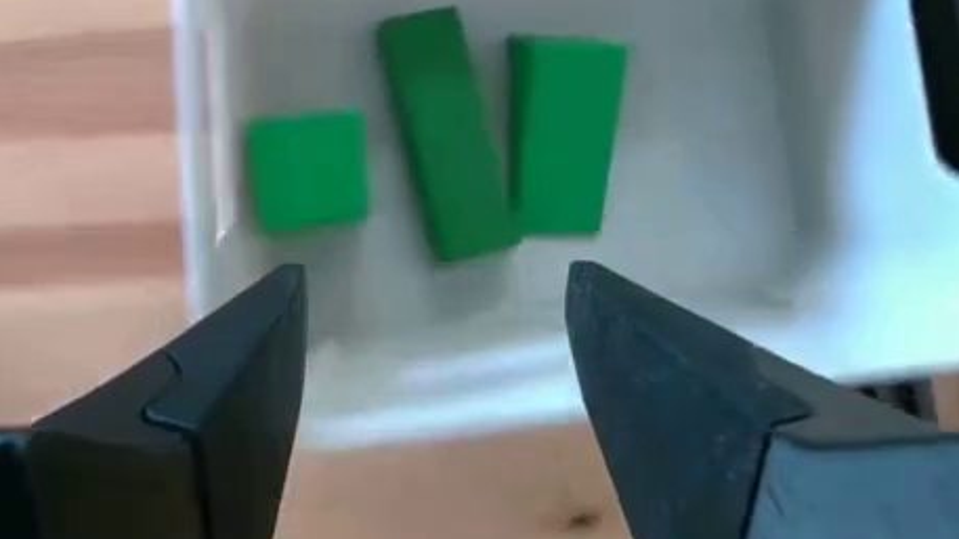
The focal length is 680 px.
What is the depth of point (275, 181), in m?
0.185
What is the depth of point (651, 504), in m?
0.080
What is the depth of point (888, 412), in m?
0.062
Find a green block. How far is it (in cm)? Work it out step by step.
Pixel: (420, 38)
Endpoints: (414, 12), (478, 253)
Span in pixels = √((478 - 414)² + (253 - 12)²) = 249 px
Physical span ≈ 7.6 cm
Depth = focal length × physical span / span in pixels = 680 × 7.6 / 249 = 20.8 cm
